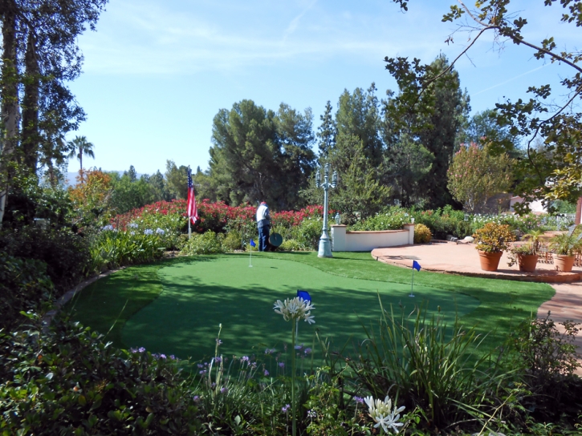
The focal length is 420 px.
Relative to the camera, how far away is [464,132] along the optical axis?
103 ft

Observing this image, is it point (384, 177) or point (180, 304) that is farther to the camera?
point (384, 177)

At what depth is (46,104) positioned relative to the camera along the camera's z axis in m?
9.24

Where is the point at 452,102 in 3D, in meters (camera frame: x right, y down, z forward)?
(12.18, -8.70, 31.50)

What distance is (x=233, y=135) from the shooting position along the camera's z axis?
37000 mm

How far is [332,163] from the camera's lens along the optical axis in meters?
21.5

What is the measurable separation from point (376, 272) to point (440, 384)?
6.85 meters

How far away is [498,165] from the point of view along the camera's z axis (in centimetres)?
2497

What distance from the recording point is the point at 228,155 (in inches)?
1454

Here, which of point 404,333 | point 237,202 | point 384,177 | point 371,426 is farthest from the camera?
point 237,202

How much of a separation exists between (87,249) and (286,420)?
20.0ft

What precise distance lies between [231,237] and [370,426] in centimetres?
1196

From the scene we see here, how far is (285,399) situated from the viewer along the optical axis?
8.55 feet

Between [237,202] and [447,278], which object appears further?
[237,202]

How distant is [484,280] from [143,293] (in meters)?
6.72

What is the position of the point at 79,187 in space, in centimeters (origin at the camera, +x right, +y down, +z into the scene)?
(-1469, -215, 2903)

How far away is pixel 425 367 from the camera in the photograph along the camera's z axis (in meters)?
2.55

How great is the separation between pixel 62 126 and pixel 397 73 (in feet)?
14.7

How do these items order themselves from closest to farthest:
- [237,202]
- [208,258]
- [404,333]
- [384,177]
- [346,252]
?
[404,333]
[208,258]
[346,252]
[384,177]
[237,202]

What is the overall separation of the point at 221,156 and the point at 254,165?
12.1ft

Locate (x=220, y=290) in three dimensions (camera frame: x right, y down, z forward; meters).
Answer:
(-1.20, 1.24, 7.09)

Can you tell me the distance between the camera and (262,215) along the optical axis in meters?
12.5

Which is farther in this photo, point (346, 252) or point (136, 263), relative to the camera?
point (346, 252)
